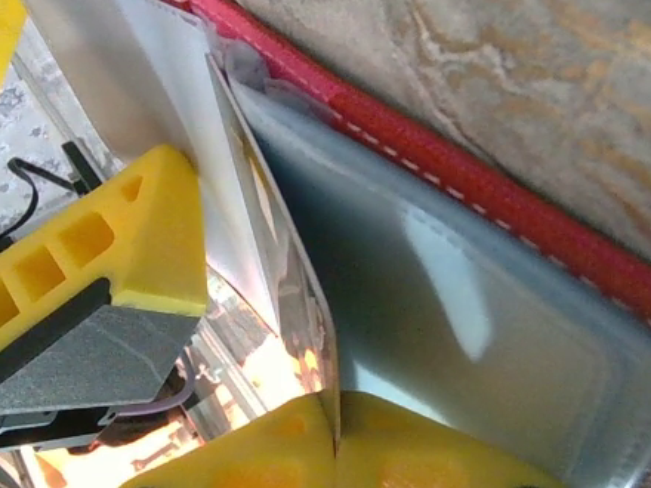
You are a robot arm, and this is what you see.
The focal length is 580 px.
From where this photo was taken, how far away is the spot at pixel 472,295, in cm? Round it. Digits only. 6
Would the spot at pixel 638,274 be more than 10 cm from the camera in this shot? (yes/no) no
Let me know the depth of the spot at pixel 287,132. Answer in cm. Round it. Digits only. 7
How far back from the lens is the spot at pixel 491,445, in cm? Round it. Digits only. 7
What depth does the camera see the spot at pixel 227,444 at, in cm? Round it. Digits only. 8
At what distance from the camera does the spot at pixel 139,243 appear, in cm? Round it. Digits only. 12
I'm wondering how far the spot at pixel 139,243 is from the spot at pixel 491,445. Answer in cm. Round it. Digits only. 8
